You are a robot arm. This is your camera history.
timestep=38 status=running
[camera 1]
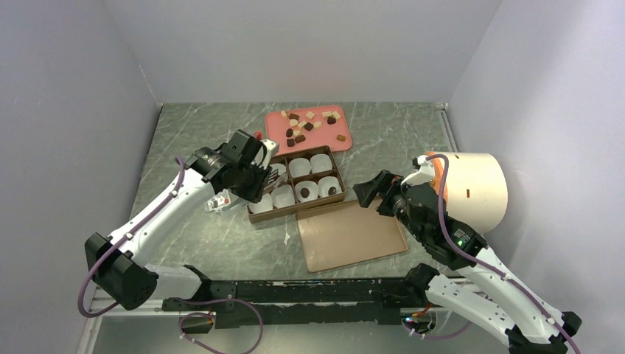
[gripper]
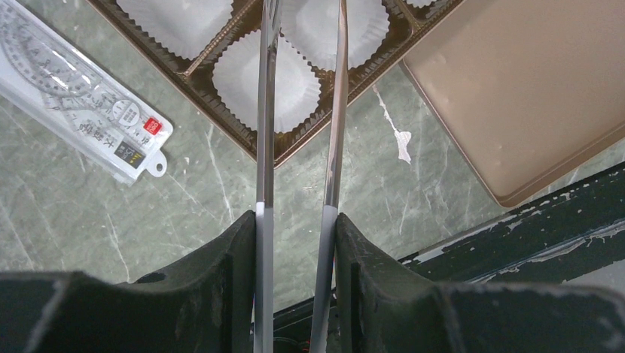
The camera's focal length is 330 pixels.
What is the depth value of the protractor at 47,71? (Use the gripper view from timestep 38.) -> Depth: 28 centimetres.
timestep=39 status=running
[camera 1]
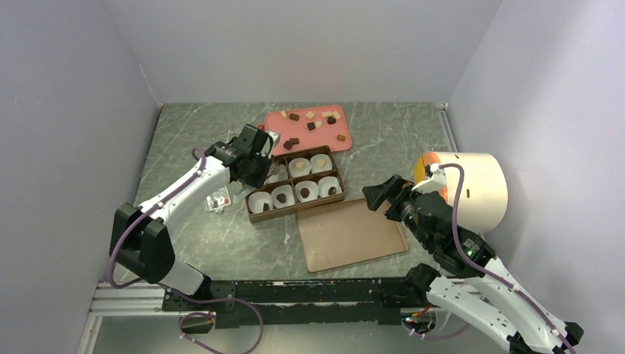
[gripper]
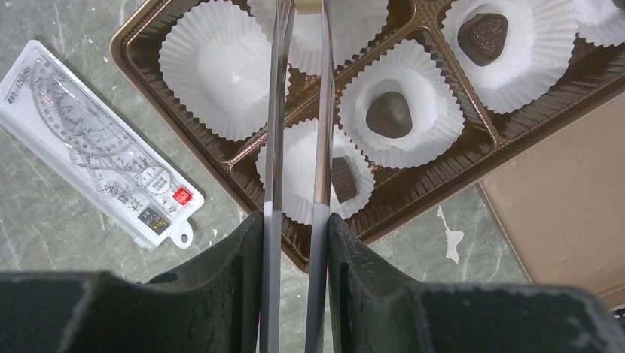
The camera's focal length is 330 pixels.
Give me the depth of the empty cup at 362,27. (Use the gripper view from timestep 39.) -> About 21 centimetres.
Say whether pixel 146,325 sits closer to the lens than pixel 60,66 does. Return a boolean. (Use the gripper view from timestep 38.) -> true
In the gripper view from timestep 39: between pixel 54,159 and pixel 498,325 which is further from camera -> Pixel 54,159.
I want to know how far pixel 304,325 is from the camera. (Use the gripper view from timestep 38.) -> 39 centimetres.
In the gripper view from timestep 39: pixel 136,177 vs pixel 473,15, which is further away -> Pixel 136,177 is further.
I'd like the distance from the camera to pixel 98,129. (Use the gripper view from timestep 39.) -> Approximately 26 centimetres.
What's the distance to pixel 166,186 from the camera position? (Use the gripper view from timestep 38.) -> About 33 centimetres.
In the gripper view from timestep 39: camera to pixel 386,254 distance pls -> I'd say 29 centimetres.
